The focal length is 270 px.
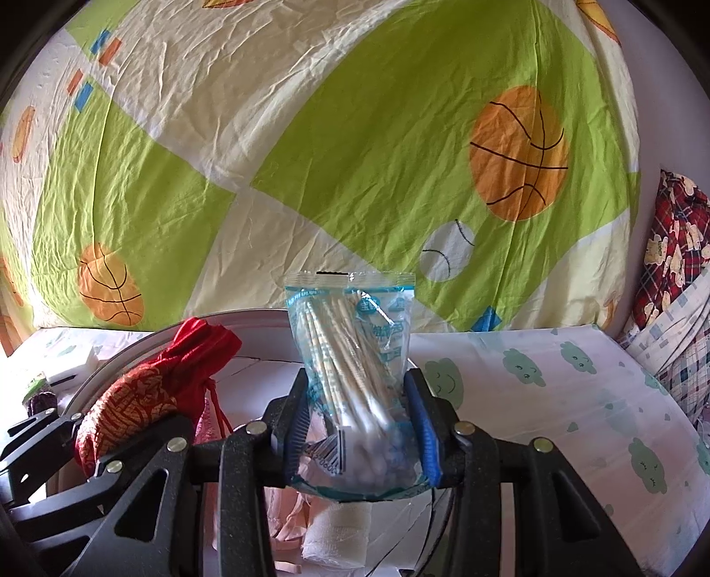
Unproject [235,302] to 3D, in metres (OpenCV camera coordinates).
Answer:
(-0.153, -0.005, 0.316)

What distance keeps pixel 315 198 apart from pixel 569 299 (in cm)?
36.2

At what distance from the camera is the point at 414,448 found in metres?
0.085

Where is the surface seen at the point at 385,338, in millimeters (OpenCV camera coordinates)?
(12, 15, 120)

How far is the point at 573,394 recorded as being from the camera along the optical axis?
0.663ft

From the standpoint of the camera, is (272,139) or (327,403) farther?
(272,139)

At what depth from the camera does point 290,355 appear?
0.866ft

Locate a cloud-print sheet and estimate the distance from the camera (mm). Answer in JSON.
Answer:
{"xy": [577, 400], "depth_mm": 194}

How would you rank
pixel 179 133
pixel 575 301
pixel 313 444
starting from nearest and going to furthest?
1. pixel 313 444
2. pixel 179 133
3. pixel 575 301

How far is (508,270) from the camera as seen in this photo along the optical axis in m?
0.288

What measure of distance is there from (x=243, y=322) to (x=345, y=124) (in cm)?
21.4

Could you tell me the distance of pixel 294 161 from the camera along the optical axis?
0.233 metres

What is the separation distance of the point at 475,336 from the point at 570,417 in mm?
157

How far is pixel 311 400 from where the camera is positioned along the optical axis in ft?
0.338

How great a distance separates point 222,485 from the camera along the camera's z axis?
0.052 metres

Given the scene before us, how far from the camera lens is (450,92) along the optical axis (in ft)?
0.670

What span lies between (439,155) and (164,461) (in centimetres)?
30.4

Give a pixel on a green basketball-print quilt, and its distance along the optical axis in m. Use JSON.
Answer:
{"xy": [355, 156], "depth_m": 0.241}

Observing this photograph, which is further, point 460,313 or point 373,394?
point 460,313
